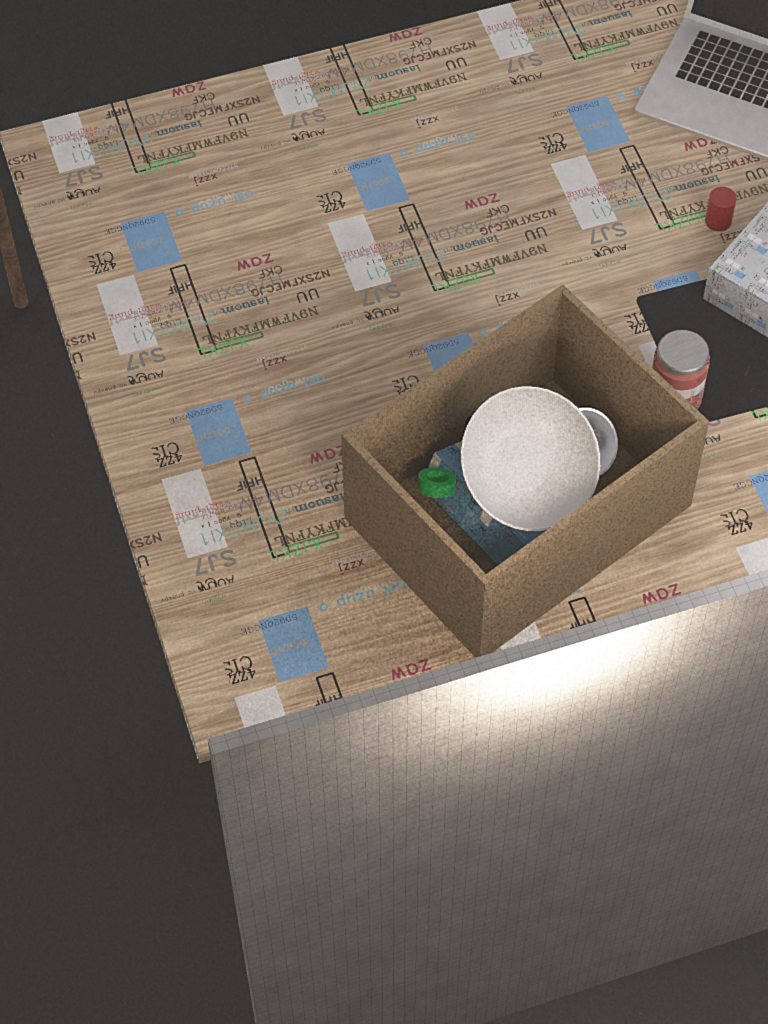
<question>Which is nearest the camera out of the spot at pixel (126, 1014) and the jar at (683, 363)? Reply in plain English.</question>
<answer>Should be the jar at (683, 363).</answer>
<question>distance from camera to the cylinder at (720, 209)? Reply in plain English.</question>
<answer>Close to 3.41 meters.</answer>
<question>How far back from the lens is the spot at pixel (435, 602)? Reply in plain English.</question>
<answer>I'd estimate 3.08 meters.</answer>
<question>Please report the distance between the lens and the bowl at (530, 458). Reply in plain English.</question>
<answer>Depth: 3.06 meters.</answer>
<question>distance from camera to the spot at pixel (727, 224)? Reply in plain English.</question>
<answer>About 3.45 meters from the camera.</answer>
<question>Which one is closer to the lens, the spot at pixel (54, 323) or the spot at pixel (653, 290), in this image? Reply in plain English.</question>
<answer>The nearer one is the spot at pixel (653, 290).</answer>
